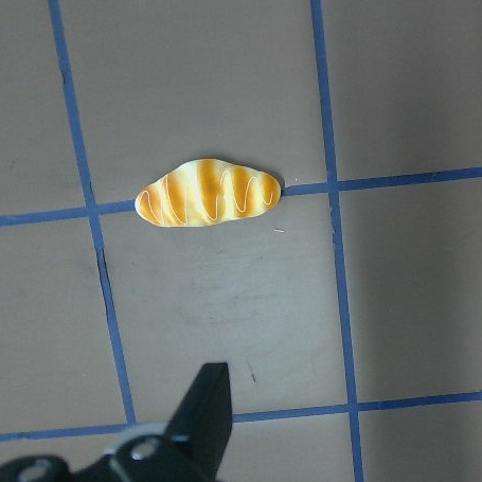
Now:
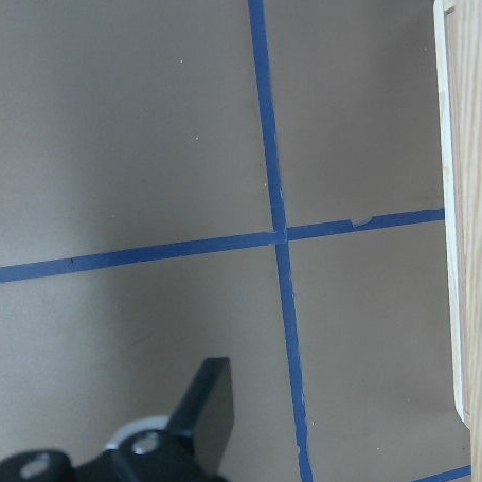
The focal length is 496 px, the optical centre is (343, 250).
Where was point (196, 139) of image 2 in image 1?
out of view
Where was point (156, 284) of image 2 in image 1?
out of view
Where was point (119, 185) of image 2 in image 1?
[471, 123]
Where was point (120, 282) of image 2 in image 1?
[463, 191]
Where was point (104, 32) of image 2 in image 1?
[474, 18]
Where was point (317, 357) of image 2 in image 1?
out of view
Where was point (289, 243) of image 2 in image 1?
out of view
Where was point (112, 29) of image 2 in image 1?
[480, 15]
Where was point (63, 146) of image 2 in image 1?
[440, 96]
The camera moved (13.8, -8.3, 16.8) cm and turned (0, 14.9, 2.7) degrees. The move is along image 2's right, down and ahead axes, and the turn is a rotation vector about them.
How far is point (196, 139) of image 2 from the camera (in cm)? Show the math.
Same point in image 1: out of view, so can't triangulate
Estimated depth ≈ 33.5 cm
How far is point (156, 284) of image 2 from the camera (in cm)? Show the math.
Same point in image 1: out of view, so can't triangulate
Estimated depth ≈ 34.6 cm
